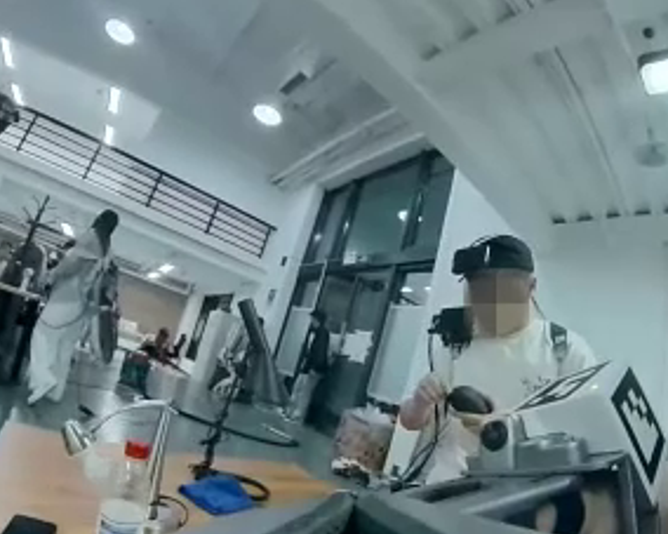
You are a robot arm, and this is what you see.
Input: Say the depth of the point at (271, 438). A rough figure will do. Write numbers in words.
Output: Three hundred sixty-nine centimetres.
Input: Out of the point at (330, 462) and the point at (88, 471), which one is the farther away?
Output: The point at (330, 462).
Input: Distance between the point at (271, 438) and the point at (107, 532) please
A rough figure will do. Write numbers in words.
Output: Three hundred seventy-four centimetres.
Input: How far from the point at (643, 469) is the point at (88, 471)? A rough figure will do. Write numbers in words.
Output: Eighty centimetres.
